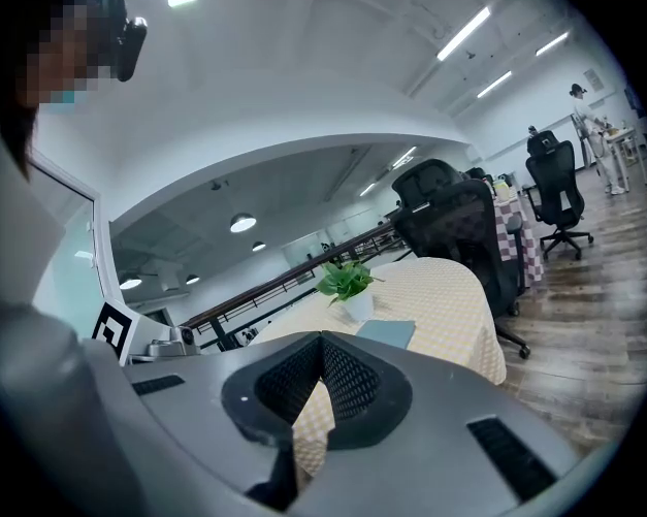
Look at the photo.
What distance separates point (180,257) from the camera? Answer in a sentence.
That's 3.8 m.
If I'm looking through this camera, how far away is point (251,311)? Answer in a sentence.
It's about 5.2 m away.
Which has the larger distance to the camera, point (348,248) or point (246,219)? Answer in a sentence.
Point (246,219) is more distant.
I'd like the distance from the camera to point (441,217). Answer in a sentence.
The depth is 0.5 m.
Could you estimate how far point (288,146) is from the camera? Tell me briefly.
Looks like 1.3 m.
